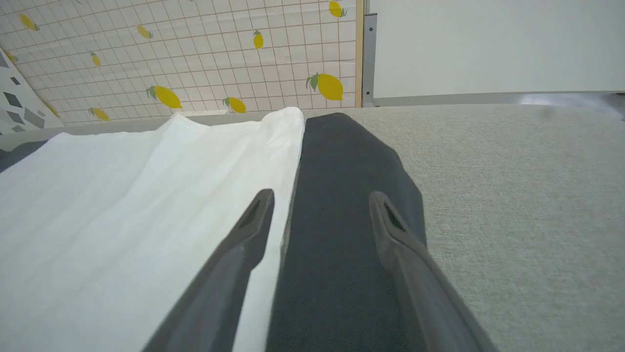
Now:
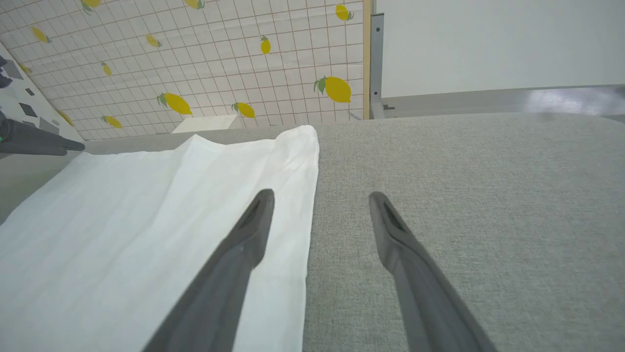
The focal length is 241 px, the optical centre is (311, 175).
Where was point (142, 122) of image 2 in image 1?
[130, 115]
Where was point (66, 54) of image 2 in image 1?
[55, 42]
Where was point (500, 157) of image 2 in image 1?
[486, 139]
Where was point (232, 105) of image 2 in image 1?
[223, 100]
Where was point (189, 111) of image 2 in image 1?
[179, 105]
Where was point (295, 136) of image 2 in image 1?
[281, 117]
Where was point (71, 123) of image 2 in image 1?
[57, 114]
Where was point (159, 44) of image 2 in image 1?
[150, 35]
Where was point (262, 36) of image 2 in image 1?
[255, 30]
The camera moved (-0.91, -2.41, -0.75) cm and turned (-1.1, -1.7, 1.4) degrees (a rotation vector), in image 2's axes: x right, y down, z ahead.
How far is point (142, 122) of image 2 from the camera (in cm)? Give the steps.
In image 1: (130, 115)
Lens distortion: small
With the camera's turn undone = (130, 115) rotated by (1.1, 1.7, -1.4) degrees = (139, 116)
Parallax in y = 116 - 122 = -6 px, too small to triangulate
Depth ≈ 97.3 cm
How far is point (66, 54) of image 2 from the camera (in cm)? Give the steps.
In image 1: (55, 42)
Lens distortion: too large to triangulate
Depth ≈ 80.0 cm
